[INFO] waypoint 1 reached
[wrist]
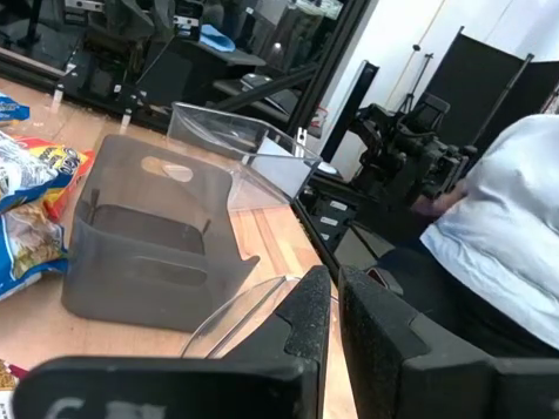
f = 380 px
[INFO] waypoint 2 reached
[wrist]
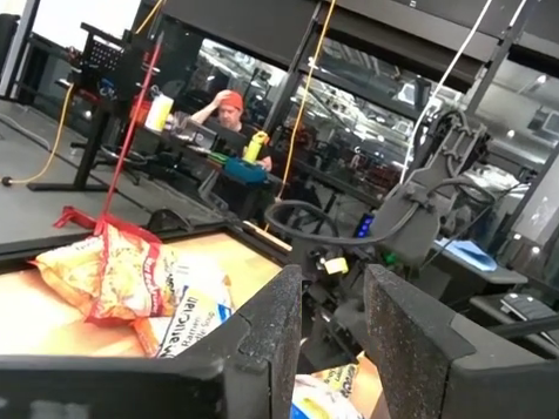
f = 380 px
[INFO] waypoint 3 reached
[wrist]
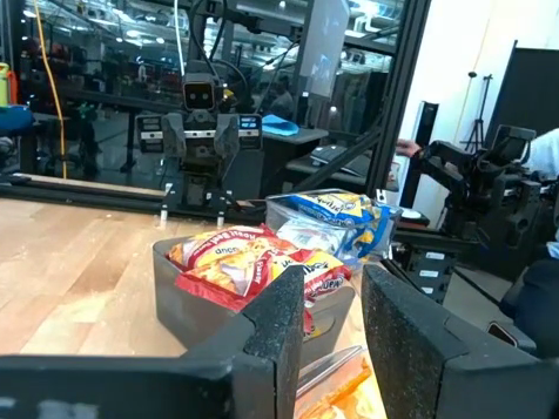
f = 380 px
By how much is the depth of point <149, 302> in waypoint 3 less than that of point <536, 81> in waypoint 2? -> 103.3 inches
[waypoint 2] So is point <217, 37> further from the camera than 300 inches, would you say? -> nope
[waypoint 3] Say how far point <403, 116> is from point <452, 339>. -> 29.2 inches
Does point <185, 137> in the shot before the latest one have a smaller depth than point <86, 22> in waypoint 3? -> yep
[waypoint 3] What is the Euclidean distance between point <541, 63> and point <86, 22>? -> 138.8 inches
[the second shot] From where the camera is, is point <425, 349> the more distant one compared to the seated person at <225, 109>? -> nope
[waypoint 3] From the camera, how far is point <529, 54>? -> 107.8 inches
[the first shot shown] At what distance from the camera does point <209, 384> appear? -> 1.4 inches
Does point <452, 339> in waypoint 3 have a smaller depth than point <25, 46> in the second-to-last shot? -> yep
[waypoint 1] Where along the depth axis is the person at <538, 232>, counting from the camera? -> 24.5 inches
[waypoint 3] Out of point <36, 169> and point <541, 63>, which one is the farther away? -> point <541, 63>
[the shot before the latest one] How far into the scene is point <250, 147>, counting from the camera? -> 95.4 inches
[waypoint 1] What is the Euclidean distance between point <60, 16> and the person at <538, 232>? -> 30.4 inches
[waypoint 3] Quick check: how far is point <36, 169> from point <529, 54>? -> 131.5 inches
